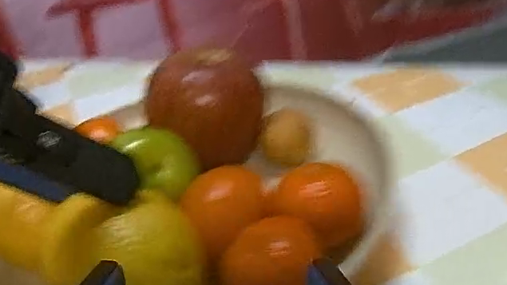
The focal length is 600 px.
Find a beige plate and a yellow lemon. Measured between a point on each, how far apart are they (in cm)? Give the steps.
Beige plate: pixel (346, 138), depth ~ 27.3 cm
Yellow lemon: pixel (152, 239), depth ~ 18.8 cm
Gap across the image ~ 8.7 cm
Depth gap = 27.3 - 18.8 = 8.5 cm
Straight-line distance = sqrt(gap across the image**2 + depth gap**2) = sqrt(8.7**2 + 8.5**2) = 12.2 cm
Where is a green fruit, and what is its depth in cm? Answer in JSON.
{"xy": [164, 160], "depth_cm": 24.7}
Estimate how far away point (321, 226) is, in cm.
21.6
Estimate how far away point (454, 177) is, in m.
0.256
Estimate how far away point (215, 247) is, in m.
0.223
